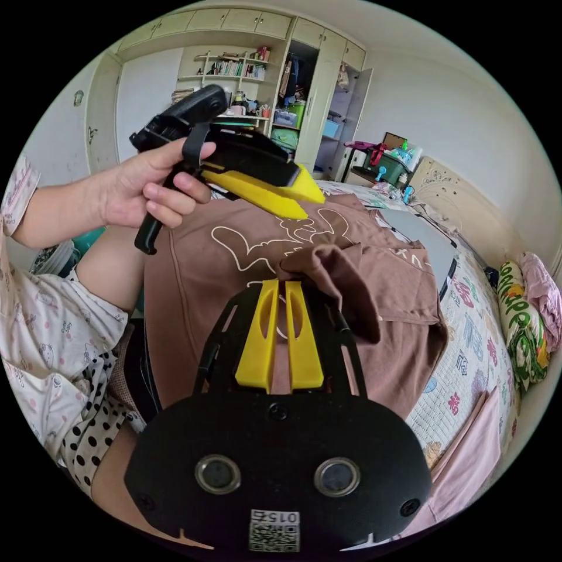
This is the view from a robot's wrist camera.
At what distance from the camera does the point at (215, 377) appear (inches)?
2.4 inches

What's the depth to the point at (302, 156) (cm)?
238.9 centimeters

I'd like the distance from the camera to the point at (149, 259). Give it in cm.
27.6 centimeters

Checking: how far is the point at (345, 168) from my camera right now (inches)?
81.6 inches

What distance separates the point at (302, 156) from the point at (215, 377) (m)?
3.335 meters

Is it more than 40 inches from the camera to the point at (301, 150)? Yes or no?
yes

